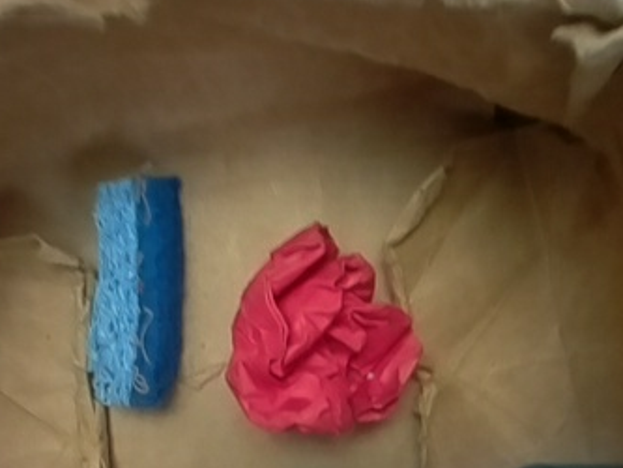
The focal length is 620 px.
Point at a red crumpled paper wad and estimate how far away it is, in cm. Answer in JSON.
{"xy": [324, 336], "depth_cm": 16.7}
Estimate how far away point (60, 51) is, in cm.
16.0
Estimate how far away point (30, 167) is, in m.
0.201
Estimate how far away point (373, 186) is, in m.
0.202
